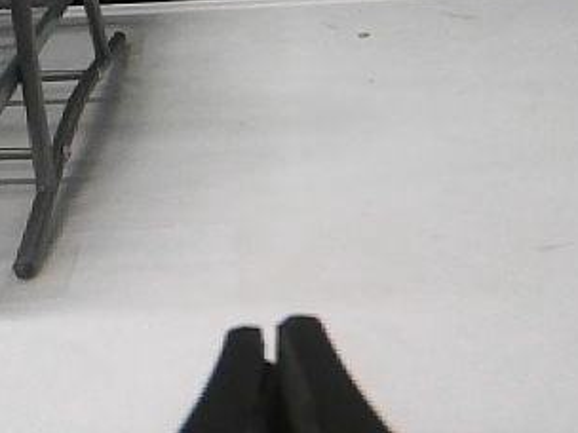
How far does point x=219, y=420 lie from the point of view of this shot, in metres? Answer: It's about 0.090 m away.
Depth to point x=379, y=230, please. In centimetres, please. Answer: It's roughly 43.9 cm from the lens.
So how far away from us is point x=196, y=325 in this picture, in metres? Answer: That's 0.388 m.
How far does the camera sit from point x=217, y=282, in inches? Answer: Depth: 16.3 in.
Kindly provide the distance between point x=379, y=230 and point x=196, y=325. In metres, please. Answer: approx 0.102 m
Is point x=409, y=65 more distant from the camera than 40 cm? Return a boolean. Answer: true
